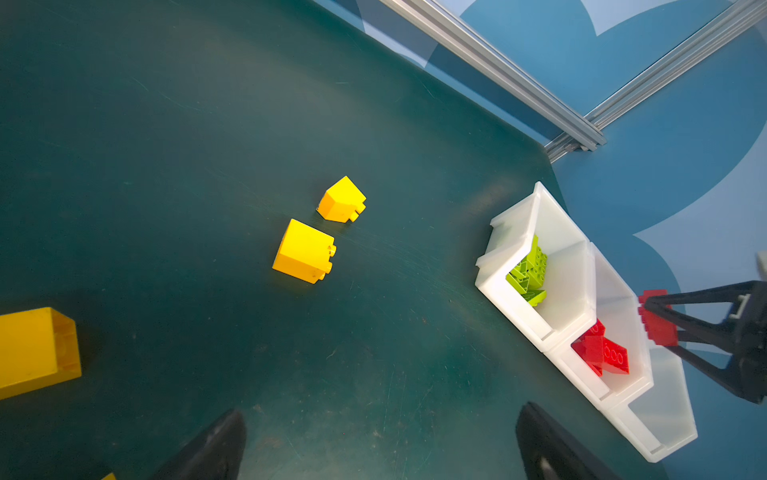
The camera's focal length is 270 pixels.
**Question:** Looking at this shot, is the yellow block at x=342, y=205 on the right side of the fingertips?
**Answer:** nope

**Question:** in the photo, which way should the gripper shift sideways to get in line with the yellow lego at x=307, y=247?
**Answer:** left

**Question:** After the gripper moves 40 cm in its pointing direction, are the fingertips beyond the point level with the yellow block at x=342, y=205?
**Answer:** yep

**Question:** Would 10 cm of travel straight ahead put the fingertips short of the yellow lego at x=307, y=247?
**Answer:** yep

